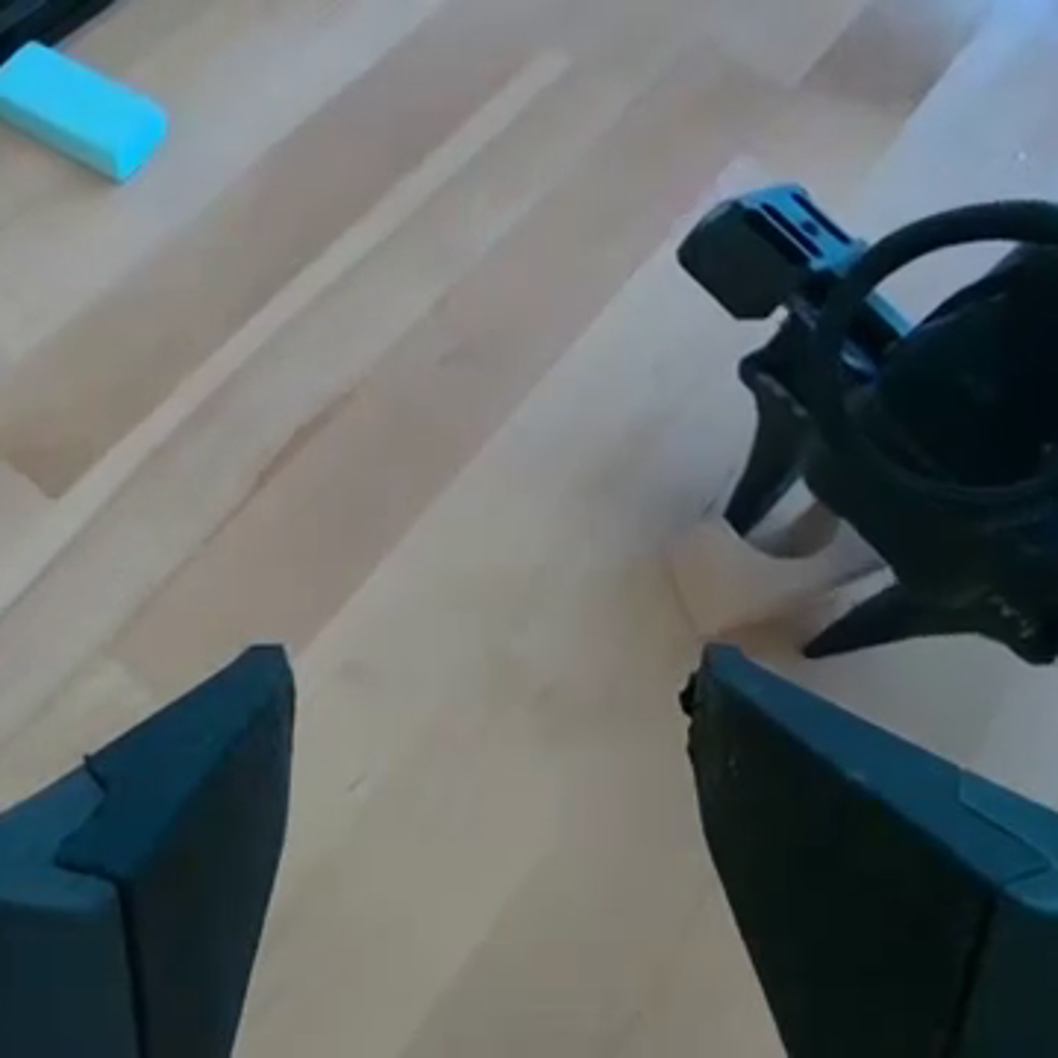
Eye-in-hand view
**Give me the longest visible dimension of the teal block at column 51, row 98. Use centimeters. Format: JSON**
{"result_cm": 6.4}

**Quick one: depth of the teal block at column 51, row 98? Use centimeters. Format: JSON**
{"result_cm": 35.5}

